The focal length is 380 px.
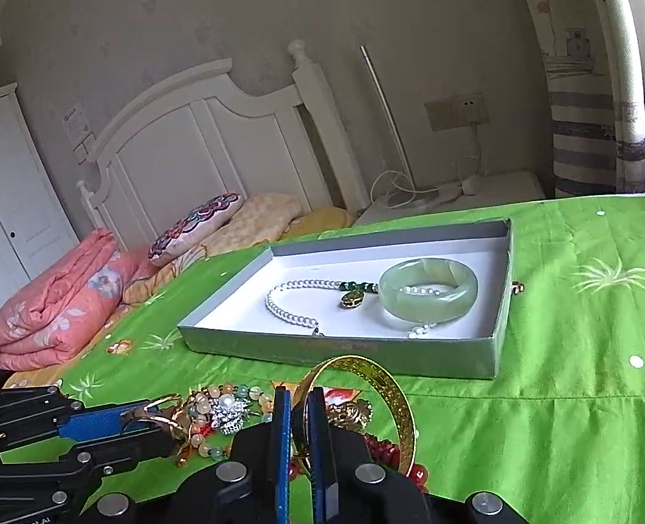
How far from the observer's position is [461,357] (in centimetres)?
20.0

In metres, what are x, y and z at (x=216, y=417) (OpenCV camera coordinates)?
(-0.073, 0.106, 0.235)

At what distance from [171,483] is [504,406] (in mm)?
214

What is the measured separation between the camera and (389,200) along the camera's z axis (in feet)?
3.567

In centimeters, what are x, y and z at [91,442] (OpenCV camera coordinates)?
(-11.2, 8.5, 14.0)

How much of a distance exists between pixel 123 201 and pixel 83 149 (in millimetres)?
447

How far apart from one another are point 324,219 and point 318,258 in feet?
2.349

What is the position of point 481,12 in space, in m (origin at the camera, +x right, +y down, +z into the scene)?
(0.442, -0.698, 0.796)

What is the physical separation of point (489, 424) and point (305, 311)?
21.1 cm

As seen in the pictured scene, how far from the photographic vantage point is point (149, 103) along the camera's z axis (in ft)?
4.288

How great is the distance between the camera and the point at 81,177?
5.934 ft

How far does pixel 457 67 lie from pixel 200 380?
1.024 metres

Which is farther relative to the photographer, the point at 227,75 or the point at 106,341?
the point at 227,75

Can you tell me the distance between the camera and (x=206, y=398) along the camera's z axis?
0.250m

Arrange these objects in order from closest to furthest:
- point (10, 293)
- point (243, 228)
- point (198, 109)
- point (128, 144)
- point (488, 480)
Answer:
1. point (488, 480)
2. point (243, 228)
3. point (198, 109)
4. point (128, 144)
5. point (10, 293)

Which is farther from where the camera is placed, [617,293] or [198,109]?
[198,109]

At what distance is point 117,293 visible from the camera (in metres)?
1.200

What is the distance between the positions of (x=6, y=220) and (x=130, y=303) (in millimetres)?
1408

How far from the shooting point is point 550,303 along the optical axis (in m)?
0.234

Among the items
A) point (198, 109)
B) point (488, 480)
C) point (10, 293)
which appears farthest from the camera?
point (10, 293)

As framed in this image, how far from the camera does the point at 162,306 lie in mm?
526

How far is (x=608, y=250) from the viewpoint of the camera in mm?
261

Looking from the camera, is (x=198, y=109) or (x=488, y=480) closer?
(x=488, y=480)
